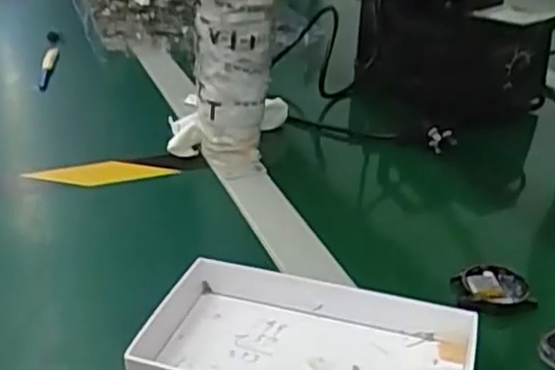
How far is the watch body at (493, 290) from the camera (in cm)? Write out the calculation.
Edge pixels: (453, 290), (528, 283)
True size ≈ 5.1 cm
Apparent size = √((528 - 453)² + (290 - 283)²) = 75 px
Focal length ≈ 670 px
Distance = focal length × true size / apparent size = 670 × 5.1 / 75 = 45.6 cm
